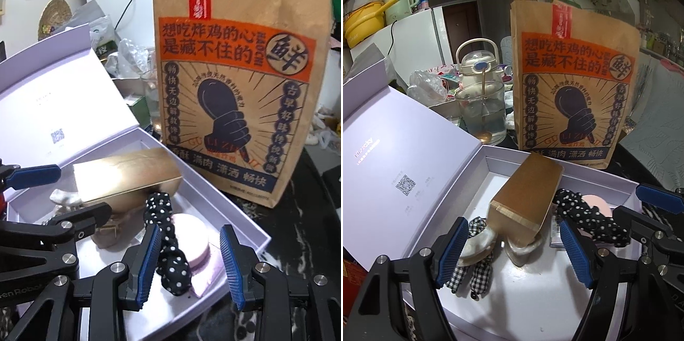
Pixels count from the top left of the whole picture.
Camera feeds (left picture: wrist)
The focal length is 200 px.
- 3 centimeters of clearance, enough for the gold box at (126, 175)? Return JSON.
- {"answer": false}
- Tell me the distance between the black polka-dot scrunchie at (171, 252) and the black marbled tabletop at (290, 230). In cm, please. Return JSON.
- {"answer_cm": 14.8}
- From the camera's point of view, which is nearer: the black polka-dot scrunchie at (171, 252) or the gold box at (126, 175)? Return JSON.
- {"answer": "black polka-dot scrunchie"}
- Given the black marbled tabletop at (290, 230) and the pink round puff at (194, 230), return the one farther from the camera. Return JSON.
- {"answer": "black marbled tabletop"}
